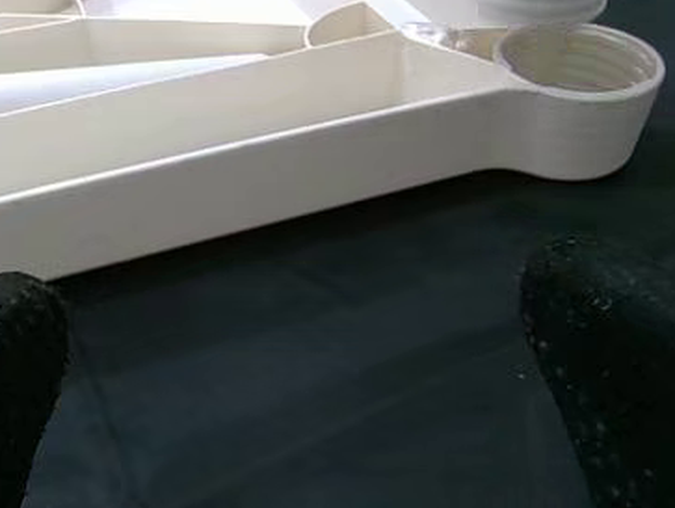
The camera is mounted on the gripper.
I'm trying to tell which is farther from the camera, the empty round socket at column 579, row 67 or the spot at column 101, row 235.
the empty round socket at column 579, row 67
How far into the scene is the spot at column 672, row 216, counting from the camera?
~25.1 centimetres
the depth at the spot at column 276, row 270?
~23.1 centimetres
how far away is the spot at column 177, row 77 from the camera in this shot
~24.7 centimetres
